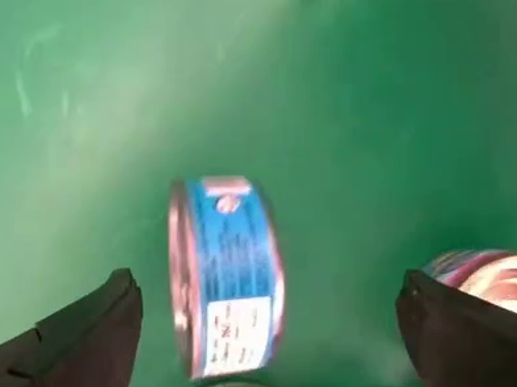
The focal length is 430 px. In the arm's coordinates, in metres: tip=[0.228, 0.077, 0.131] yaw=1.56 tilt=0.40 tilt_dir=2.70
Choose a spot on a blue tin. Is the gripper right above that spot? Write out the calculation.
Blue tin: pixel (226, 275)
Going straight down, the gripper lands at: (240, 277)
Error right in the image ≈ -0.005 m
Error up in the image ≈ 0.000 m
Image right, in the arm's axes = (cos(yaw), sin(yaw)) = (cos(1.56), sin(1.56)) = (0.011, 1.000)
Image up, in the arm's axes = (-sin(yaw), cos(yaw)) = (-1.000, 0.011)
Move = error right × image right + error up × image up = -0.005 × (0.011, 1.000) + 0.000 × (-1.000, 0.011) = (0.000, -0.005) m
New position = tip + move = (0.228, 0.077) + (0.000, -0.005) = (0.228, 0.072) m
Distance to move = √(0.000² + (-0.005)²) = 0.005 m
Lined up (within 0.02 m)? 0.005 < 0.02, so yes
